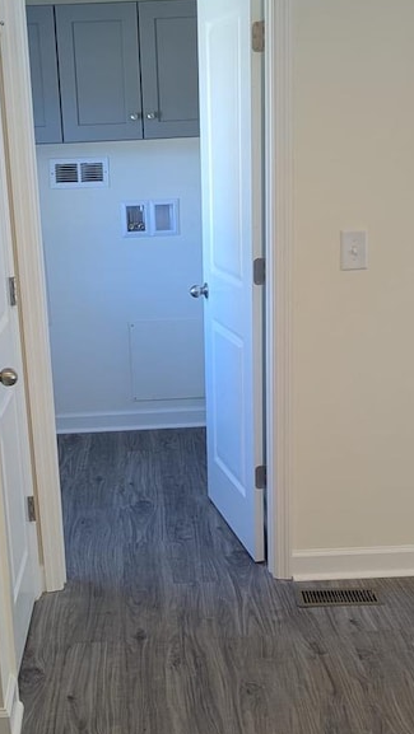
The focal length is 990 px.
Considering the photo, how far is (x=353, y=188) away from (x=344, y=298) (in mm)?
360

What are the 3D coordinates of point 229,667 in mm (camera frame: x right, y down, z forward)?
(70, 915, 2962)

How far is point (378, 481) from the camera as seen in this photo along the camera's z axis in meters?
3.56

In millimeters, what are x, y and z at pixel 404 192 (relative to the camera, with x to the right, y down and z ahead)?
(649, -571, 3369)

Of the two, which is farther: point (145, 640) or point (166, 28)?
point (166, 28)

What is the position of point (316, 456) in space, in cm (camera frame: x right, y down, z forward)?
(39, 32, 352)

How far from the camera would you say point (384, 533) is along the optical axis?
3.60 meters

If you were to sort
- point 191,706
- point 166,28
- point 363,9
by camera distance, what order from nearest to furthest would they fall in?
point 191,706, point 363,9, point 166,28

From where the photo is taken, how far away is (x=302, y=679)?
288 centimetres

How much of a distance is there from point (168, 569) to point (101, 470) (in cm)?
136

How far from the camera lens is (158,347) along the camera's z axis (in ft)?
18.4

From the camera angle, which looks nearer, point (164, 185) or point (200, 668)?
point (200, 668)

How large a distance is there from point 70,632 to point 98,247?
2.76m

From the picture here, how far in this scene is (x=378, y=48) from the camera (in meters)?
3.28

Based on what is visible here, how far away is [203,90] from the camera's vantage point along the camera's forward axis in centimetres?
403

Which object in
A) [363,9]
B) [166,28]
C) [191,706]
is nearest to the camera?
[191,706]

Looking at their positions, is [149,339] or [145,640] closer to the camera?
[145,640]

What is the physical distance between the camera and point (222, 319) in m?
3.94

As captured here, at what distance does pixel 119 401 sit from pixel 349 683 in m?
3.08

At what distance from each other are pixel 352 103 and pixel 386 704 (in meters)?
1.88

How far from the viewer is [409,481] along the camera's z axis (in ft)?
11.7

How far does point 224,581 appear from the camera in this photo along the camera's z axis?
3.55 meters

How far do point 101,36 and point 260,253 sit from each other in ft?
6.89
